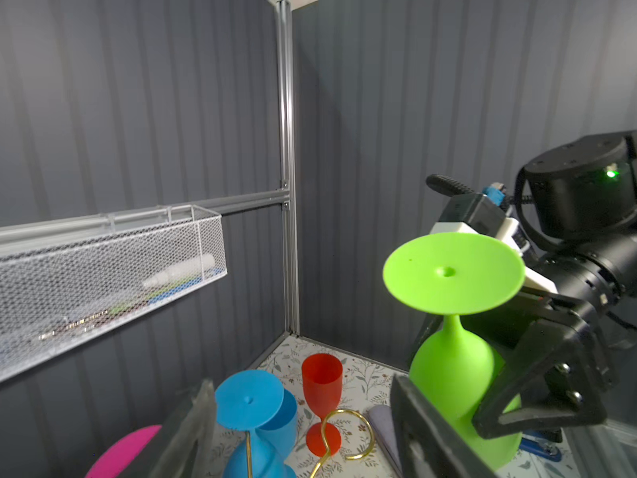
Prompt: Report the depth difference of point <534, 97> with respect to point <111, 200>. Roughly is fine.
Response: About 15 cm further away.

